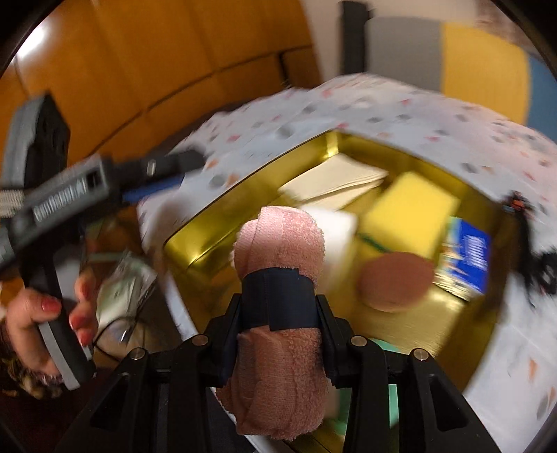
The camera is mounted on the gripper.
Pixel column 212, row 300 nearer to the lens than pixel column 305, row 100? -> yes
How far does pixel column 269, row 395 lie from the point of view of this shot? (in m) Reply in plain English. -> It's about 0.07 m away.
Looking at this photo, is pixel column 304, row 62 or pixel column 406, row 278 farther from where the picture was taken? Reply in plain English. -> Farther: pixel column 304, row 62
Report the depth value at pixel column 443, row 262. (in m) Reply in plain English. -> Its depth is about 0.14 m.
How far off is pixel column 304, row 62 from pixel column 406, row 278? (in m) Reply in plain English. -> ~1.43 m
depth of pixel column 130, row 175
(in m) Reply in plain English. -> 0.09 m or so.
